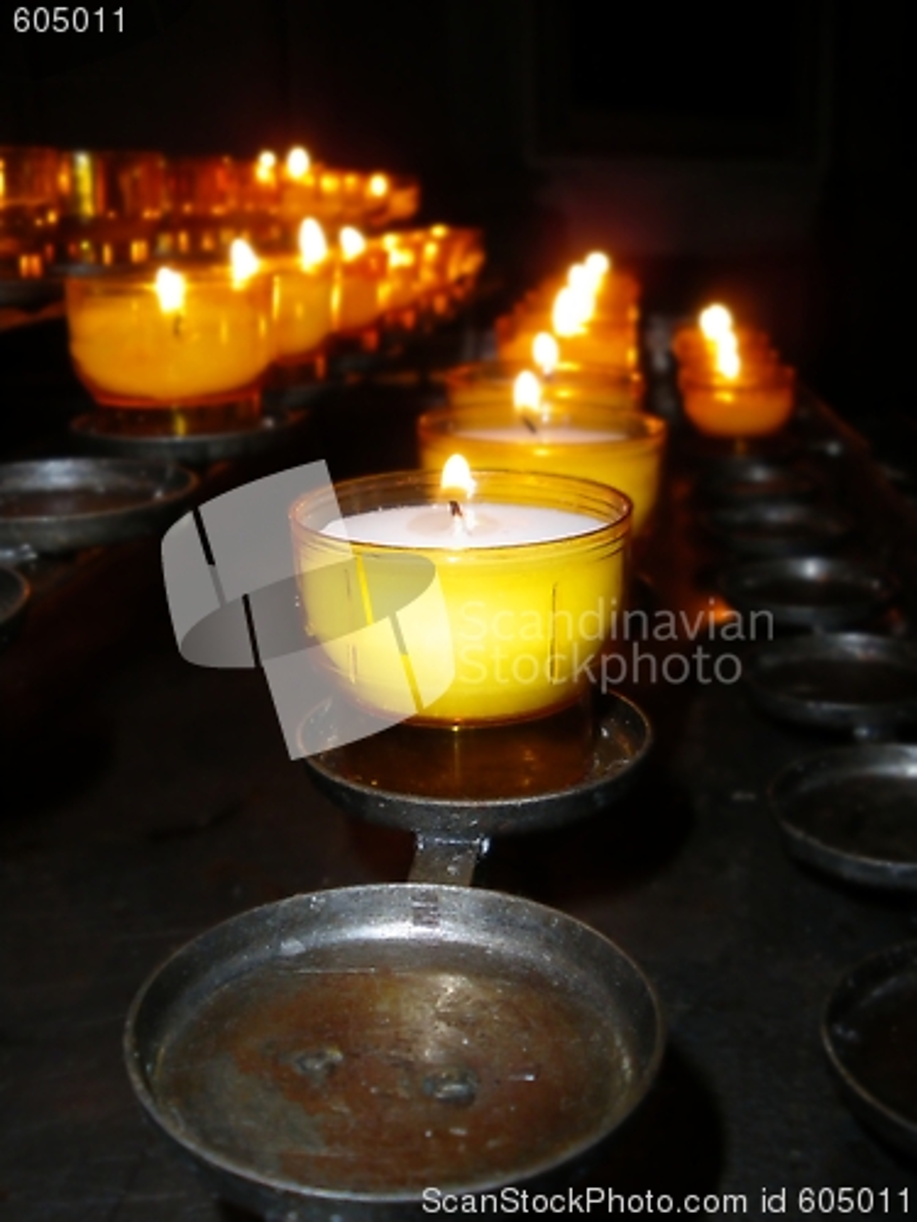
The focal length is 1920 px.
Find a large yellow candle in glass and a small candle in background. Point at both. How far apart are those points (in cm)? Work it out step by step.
Large yellow candle in glass: at (478, 595), depth: about 40.5 cm
Small candle in background: at (553, 441), depth: about 53.4 cm
Gap in the image plane: about 4.9 cm
Depth gap = 53.4 - 40.5 = 12.9 cm
Distance = sqrt(gap in the image plane^2 + depth gap^2) = sqrt(4.9^2 + 12.9^2) = 13.8 cm
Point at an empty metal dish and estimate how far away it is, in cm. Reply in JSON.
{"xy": [808, 590], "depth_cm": 68.8}
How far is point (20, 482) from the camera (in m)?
0.552
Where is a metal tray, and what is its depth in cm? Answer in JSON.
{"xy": [187, 443], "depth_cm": 57.5}
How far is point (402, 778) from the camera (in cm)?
42.0
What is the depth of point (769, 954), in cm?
48.1
